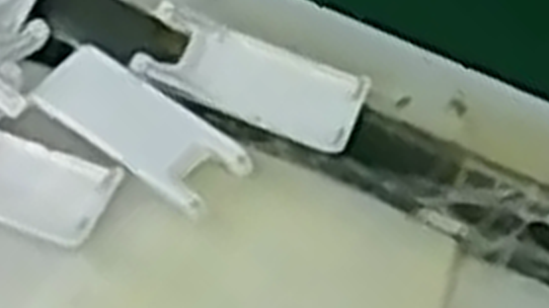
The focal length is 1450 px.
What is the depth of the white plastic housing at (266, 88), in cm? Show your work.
Edge pixels: (135, 55), (351, 137)
Physical size: about 10.7 cm
Size in pixels = sqrt((351 - 135)^2 + (137 - 55)^2) = 231 px
Depth = focal length * physical size / size in pixels = 1450 * 10.7 / 231 = 67.2 cm
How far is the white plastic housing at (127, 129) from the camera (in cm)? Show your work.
Edge pixels: (73, 52), (246, 174)
Physical size: about 9.4 cm
Size in pixels = sqrt((246 - 73)^2 + (174 - 52)^2) = 212 px
Depth = focal length * physical size / size in pixels = 1450 * 9.4 / 212 = 64.3 cm
